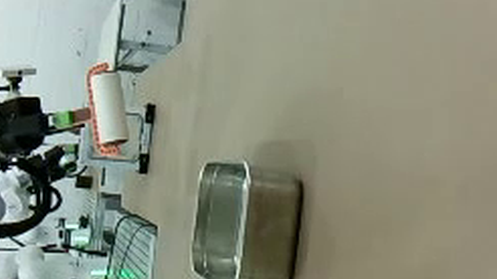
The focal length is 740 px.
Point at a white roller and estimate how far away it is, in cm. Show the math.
Position in the image: (108, 89)
Opposite edges: (103, 74), (113, 142)
Span in pixels = √((113 − 103)² + (142 − 74)²) = 69 px
Physical span ≈ 9.9 cm
Distance = focal length × physical span / span in pixels = 740 × 9.9 / 69 = 106.2 cm
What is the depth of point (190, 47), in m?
1.219
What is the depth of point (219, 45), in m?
1.042
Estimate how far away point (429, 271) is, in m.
0.455
